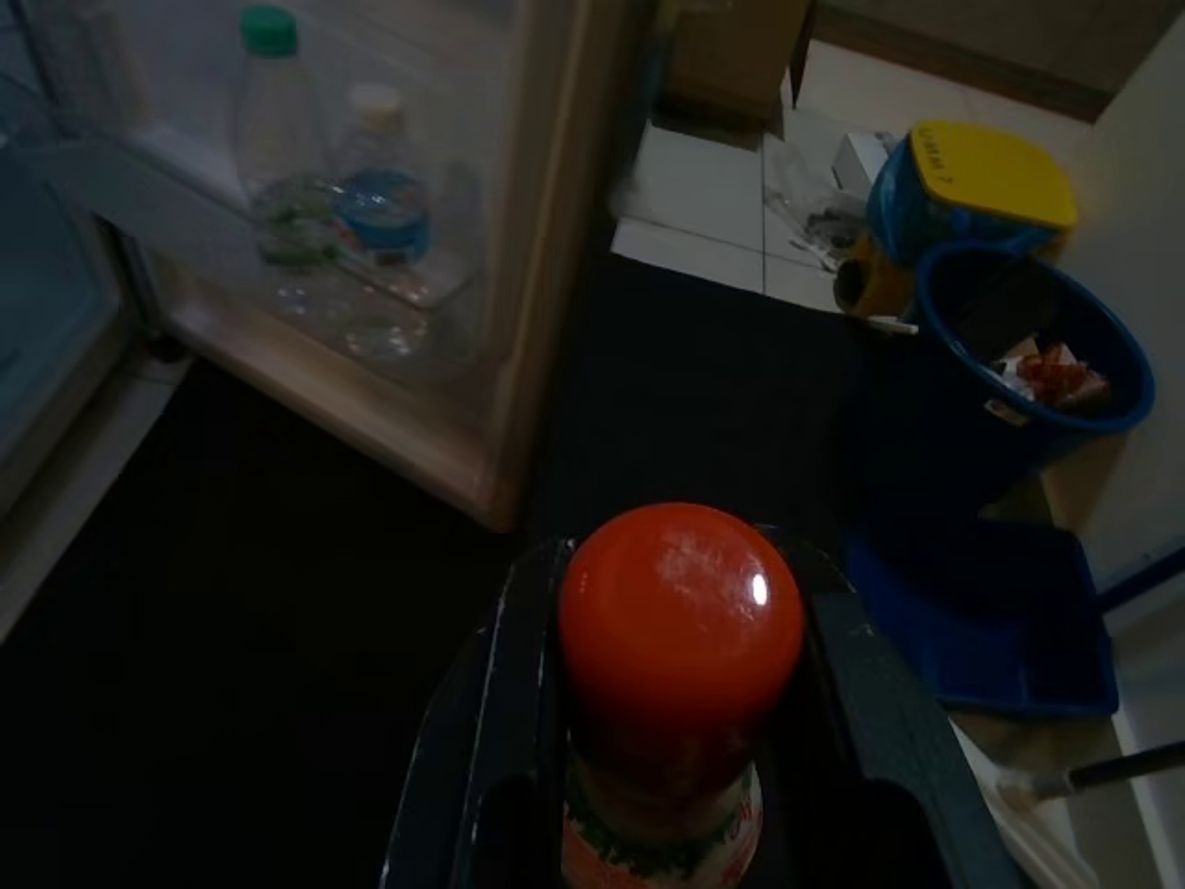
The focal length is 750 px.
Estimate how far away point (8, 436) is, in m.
0.761
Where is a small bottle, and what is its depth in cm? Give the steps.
Pixel: (282, 156)
Endpoints: (234, 146), (321, 127)
Size in pixels = sqrt((321 - 234)^2 + (146 - 127)^2) = 89 px
Physical size ≈ 5.0 cm
Distance = focal length * physical size / size in pixels = 750 * 5.0 / 89 = 42.1 cm
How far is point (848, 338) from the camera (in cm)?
110.2
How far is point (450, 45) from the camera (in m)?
0.382
